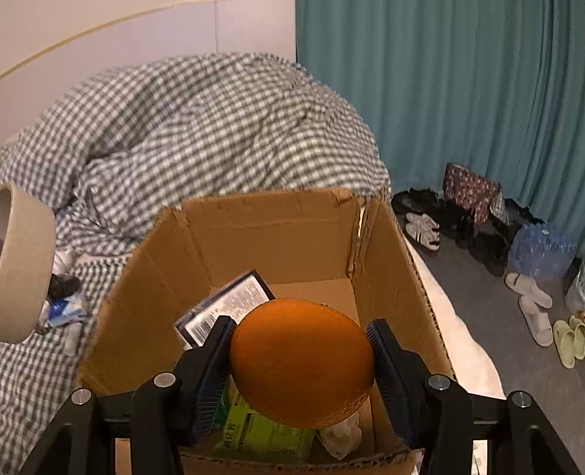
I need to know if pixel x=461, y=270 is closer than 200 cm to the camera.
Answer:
Yes
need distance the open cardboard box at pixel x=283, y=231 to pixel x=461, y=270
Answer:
Around 122.4 cm
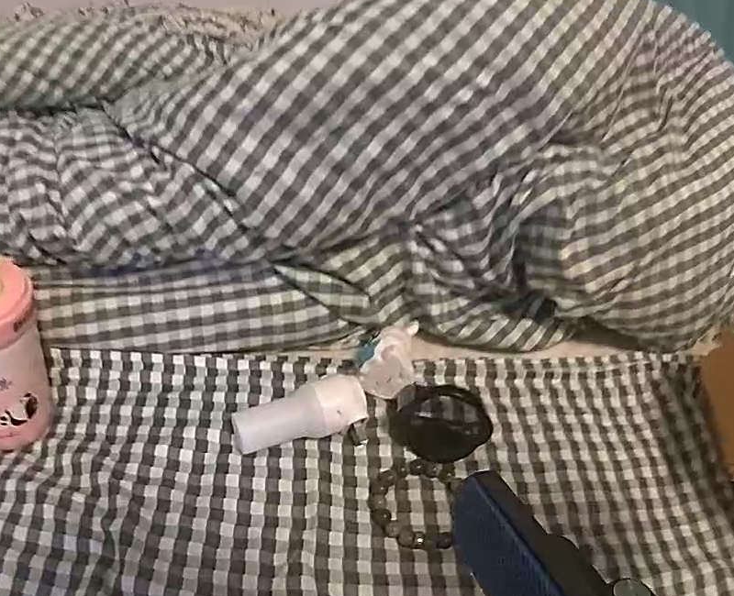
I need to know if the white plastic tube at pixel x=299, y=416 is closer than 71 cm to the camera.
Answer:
Yes
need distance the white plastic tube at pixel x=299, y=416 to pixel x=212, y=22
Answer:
Around 48.9 cm
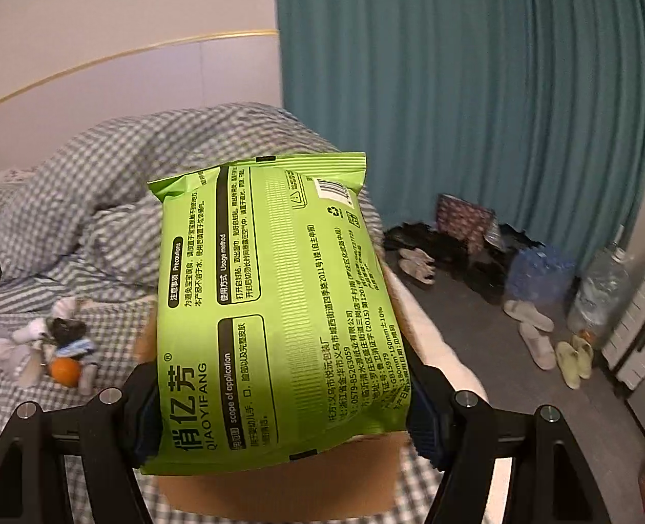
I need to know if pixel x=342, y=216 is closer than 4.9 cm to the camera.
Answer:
No
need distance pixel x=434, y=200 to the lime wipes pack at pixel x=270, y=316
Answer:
Around 192.3 cm
